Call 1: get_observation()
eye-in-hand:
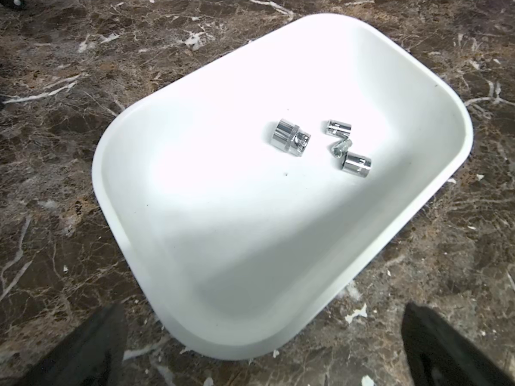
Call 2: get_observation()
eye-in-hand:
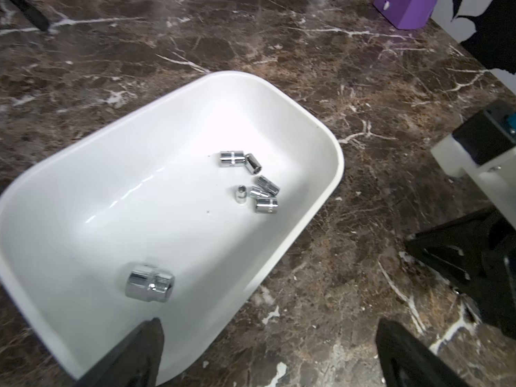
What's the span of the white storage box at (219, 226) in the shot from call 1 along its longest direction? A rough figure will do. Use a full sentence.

At its longest, the white storage box at (219, 226) in the shot from call 1 measures roughly 24 centimeters.

